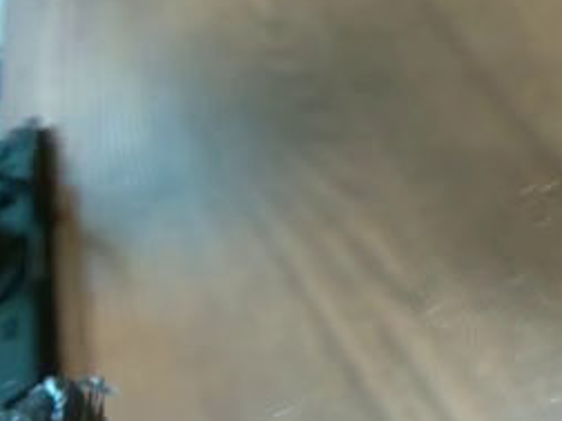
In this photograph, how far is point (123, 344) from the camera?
425 millimetres

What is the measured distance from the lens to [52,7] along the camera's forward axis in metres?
0.728

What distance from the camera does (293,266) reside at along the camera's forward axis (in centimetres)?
38.6

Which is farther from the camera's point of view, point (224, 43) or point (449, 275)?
point (224, 43)

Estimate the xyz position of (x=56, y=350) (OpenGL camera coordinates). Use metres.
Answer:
(-0.126, -0.079, -0.439)

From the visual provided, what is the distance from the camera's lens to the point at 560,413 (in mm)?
275

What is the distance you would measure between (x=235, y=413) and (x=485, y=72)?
0.719 ft

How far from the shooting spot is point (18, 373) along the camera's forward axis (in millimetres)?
415

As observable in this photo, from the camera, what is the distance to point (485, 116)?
0.369 meters

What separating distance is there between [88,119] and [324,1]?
210mm

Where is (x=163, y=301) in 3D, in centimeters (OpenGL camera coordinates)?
(-6.4, -5.1, -42.6)

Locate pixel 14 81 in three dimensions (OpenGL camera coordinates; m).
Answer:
(-0.240, 0.119, -0.683)

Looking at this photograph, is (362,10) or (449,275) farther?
(362,10)

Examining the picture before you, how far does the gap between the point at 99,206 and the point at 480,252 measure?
280mm

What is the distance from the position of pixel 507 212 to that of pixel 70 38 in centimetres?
47.5

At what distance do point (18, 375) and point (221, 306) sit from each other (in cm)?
11.5

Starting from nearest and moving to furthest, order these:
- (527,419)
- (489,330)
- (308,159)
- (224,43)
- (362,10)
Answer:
(527,419)
(489,330)
(308,159)
(362,10)
(224,43)

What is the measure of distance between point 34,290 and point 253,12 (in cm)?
24.6

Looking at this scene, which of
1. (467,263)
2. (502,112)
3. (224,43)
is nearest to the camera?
(467,263)

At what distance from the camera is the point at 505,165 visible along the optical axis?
0.346 m

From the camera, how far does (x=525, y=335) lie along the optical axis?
11.73 inches

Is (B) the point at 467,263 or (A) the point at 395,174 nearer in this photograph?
(B) the point at 467,263

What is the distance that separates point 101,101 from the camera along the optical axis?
0.582 metres
